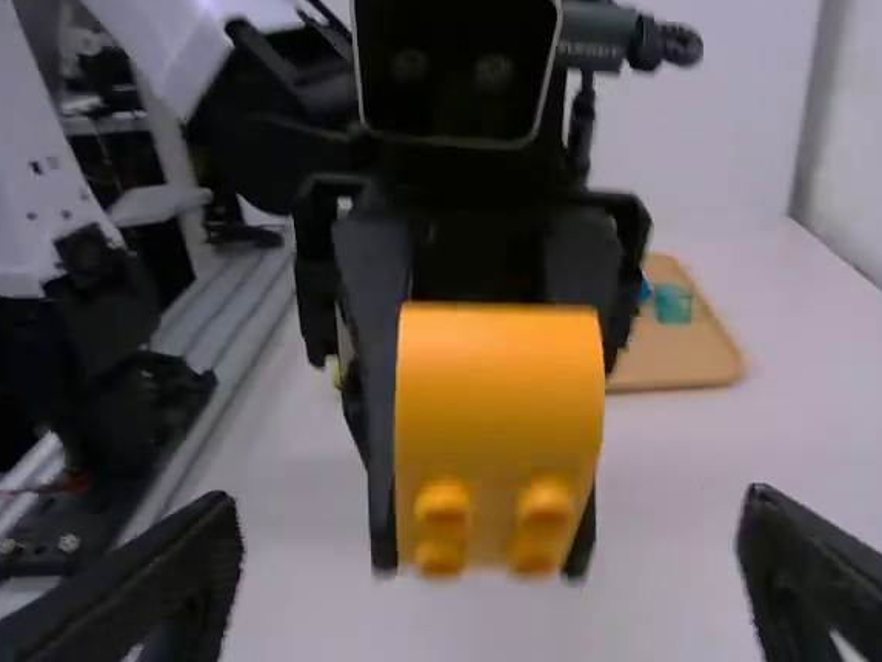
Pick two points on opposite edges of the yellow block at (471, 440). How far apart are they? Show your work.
True span ~ 3.2 cm
Edge pixels: (396, 439), (599, 443)
Span in pixels = sqrt((599 - 396)**2 + (443 - 439)**2) = 203 px
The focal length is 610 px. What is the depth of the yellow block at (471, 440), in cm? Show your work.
Depth = focal length * true span / span in pixels = 610 * 3.2 / 203 = 9.6 cm
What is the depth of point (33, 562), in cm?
35.7
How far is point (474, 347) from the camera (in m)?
0.095
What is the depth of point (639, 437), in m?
0.480
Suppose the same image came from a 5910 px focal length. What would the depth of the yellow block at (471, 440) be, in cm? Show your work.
Depth = focal length * true span / span in pixels = 5910 * 3.2 / 203 = 93.2 cm
